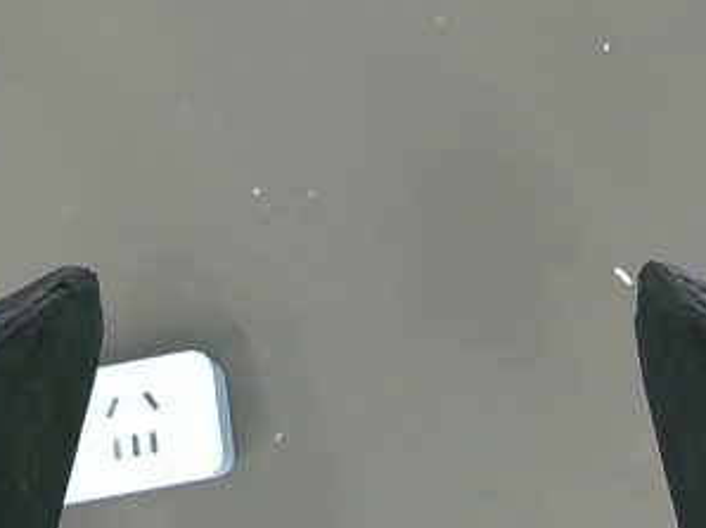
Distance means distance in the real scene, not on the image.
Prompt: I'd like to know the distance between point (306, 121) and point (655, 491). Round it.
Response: about 19 cm

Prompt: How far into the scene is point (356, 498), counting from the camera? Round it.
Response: about 35 cm

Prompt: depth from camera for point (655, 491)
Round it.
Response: about 34 cm

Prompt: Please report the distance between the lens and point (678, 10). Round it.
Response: about 35 cm

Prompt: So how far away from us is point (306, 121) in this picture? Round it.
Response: about 36 cm

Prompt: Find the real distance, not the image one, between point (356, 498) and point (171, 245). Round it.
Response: about 12 cm

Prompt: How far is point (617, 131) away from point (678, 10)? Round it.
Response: about 6 cm

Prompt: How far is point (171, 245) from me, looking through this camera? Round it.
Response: about 36 cm

